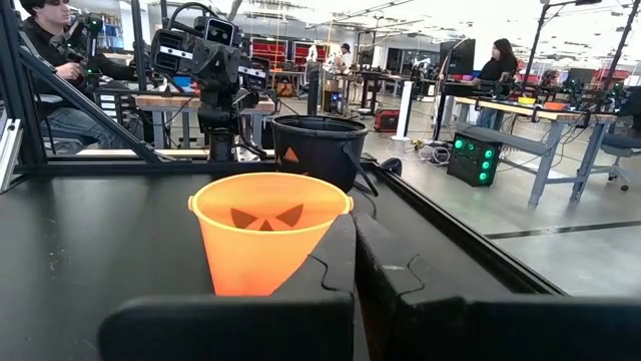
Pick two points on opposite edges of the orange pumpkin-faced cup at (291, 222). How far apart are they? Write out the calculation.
Real size ≈ 13.6 cm
Opposite edges: (205, 249), (352, 203)
Size in pixels = √((352 − 205)² + (249 − 203)²) = 154 px
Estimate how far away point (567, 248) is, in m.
2.236
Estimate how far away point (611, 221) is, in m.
2.727
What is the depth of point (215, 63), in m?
0.518
